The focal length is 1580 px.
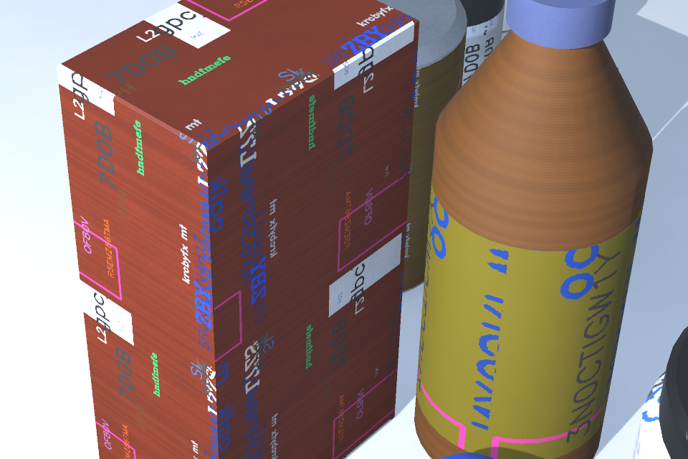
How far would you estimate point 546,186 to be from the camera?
0.45 m

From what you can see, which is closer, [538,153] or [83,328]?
[538,153]

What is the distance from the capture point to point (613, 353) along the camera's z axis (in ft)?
1.67

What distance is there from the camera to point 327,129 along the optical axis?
1.433ft

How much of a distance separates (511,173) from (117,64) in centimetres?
11.5

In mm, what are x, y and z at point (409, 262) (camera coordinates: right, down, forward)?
(24, 12, 588)

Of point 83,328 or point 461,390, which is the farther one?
point 83,328

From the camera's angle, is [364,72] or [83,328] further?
[83,328]

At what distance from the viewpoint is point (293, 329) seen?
47.0 centimetres

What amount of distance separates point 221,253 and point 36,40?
343 mm

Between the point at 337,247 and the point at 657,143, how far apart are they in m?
0.26

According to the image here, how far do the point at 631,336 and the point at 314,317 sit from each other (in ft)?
0.53

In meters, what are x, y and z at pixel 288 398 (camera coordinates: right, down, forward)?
(-0.017, 0.052, 0.486)

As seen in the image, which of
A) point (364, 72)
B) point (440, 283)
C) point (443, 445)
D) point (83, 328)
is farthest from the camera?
point (83, 328)

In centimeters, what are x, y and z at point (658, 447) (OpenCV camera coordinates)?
(7.5, 5.2, 37.4)

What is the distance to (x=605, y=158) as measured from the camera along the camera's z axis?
1.476 feet

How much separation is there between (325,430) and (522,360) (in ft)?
0.23

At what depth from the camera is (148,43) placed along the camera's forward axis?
435 mm

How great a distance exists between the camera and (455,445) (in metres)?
0.52

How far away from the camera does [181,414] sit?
472mm

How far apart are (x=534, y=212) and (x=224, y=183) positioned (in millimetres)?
95

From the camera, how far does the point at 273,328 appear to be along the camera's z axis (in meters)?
0.46

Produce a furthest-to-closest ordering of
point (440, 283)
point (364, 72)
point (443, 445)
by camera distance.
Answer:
1. point (443, 445)
2. point (440, 283)
3. point (364, 72)
